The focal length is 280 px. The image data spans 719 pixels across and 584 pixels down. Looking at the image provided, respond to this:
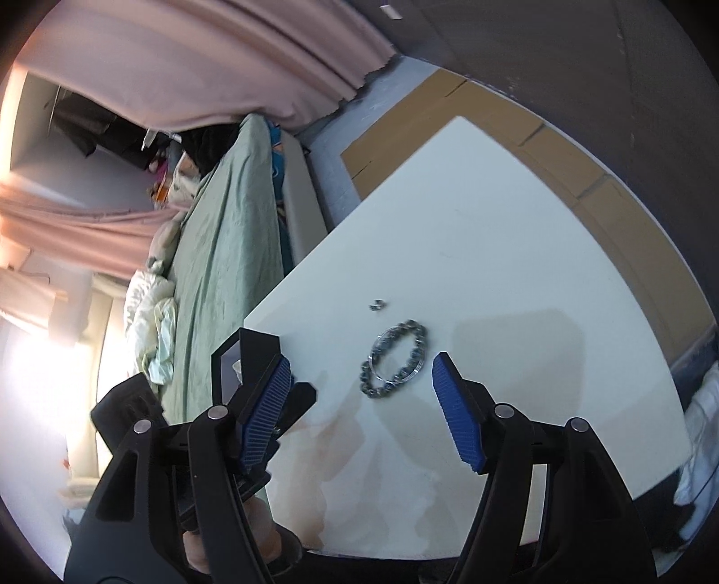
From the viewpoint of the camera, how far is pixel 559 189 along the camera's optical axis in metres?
0.54

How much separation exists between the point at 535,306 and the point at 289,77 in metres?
1.57

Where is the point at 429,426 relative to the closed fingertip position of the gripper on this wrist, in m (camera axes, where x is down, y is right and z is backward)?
(0.071, 0.052, -0.060)

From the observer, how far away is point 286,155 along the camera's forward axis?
114.0 centimetres

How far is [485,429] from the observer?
7.1cm

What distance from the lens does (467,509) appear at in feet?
0.47

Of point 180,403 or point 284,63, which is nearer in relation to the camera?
point 180,403

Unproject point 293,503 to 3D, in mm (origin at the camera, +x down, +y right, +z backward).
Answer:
(263, -81, -254)

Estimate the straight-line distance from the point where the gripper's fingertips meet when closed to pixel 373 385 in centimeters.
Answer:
11.9

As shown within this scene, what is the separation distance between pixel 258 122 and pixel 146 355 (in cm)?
119.4

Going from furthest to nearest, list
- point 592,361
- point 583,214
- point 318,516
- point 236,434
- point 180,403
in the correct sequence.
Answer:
point 180,403, point 583,214, point 318,516, point 592,361, point 236,434

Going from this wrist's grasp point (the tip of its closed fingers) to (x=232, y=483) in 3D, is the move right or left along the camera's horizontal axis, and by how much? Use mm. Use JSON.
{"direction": "left", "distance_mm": 33}

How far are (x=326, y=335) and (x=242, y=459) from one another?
9.27 inches

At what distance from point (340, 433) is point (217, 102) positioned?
1.58 m

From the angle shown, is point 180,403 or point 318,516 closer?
point 318,516

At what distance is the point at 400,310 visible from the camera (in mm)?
241

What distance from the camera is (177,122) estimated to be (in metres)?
1.02

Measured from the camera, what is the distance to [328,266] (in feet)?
1.07

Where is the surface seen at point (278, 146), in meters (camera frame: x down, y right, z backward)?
(-0.648, -0.376, -1.113)

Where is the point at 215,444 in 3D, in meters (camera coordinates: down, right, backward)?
(0.044, -0.040, -0.060)

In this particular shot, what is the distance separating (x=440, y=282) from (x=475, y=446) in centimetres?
16.4

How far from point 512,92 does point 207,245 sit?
1.13 meters

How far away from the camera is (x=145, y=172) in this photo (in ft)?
6.04

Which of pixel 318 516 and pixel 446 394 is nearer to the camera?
pixel 446 394

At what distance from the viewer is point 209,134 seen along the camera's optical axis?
3.715ft

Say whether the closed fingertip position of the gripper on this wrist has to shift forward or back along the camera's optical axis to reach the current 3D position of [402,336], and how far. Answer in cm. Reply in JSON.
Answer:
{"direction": "forward", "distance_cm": 10.3}

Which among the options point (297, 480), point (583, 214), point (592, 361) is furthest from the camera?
point (583, 214)
